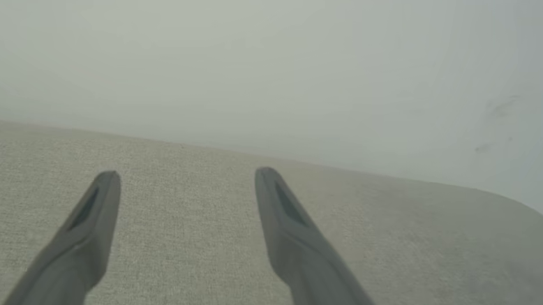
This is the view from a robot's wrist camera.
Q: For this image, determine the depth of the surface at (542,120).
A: It's about 0.856 meters away.
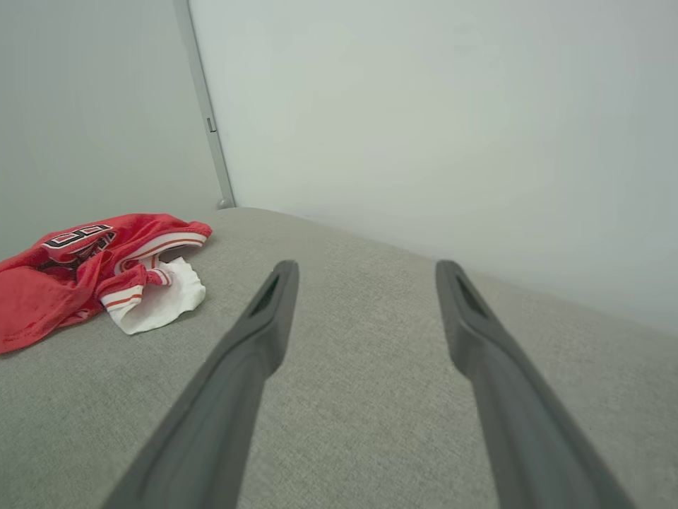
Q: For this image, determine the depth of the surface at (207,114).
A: It's about 0.910 meters away.
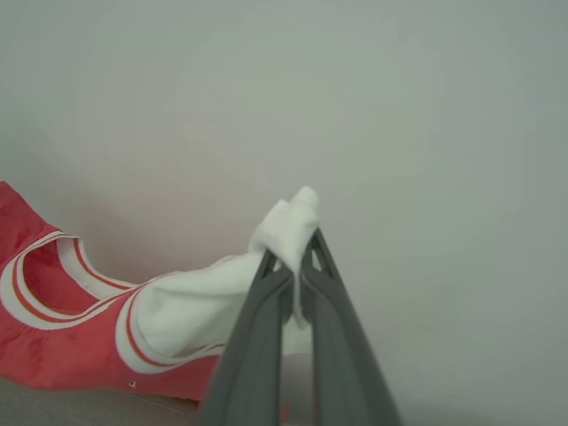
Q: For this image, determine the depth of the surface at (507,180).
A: It's about 0.258 meters away.
